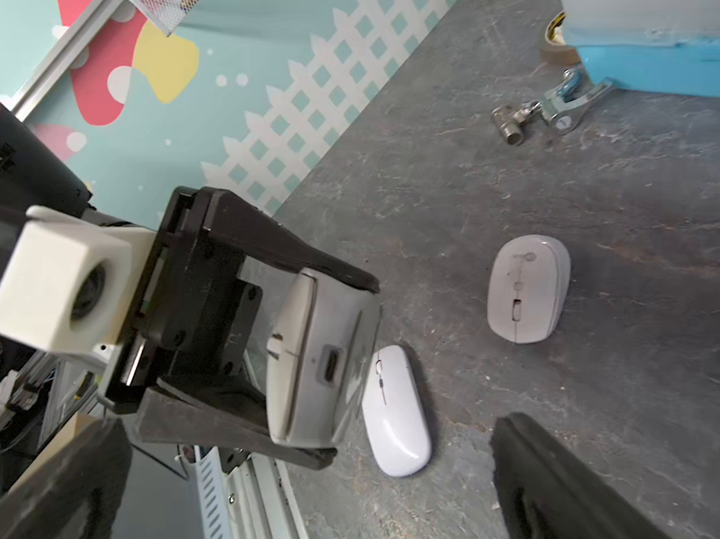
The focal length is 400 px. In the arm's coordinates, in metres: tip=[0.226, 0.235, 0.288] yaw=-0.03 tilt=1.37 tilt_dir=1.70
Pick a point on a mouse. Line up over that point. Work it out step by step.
Mouse: pixel (391, 403)
Going straight down, the gripper lands: below the picture
Error right in the picture ≈ -0.106 m
Error up in the picture ≈ 0.139 m
Picture right, in the arm's axes = (cos(yaw), sin(yaw)) = (cos(-0.03), sin(-0.03)) = (1.000, -0.030)
Picture up, in the arm's axes = (-sin(yaw), cos(yaw)) = (0.030, 1.000)
Move = error right · picture right + error up · picture up = -0.106 · (1.000, -0.030) + 0.139 · (0.030, 1.000) = (-0.102, 0.142) m
Goal = tip + move = (0.226, 0.235) + (-0.102, 0.142) = (0.124, 0.377) m
Distance to move = √((-0.102)² + 0.142²) = 0.175 m
Lined up before the move (within 0.02 m)? 0.175 ≥ 0.02, so no
